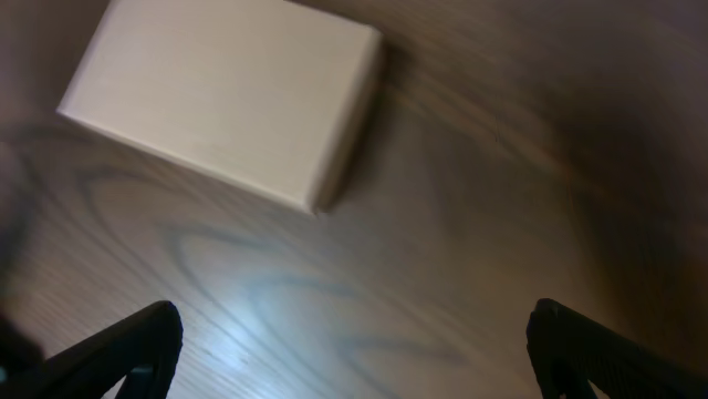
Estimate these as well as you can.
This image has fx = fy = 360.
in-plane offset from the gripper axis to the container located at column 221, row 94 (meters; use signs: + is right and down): -0.091, -0.033
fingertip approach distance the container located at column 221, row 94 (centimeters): 18.5
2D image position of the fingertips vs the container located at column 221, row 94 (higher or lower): lower
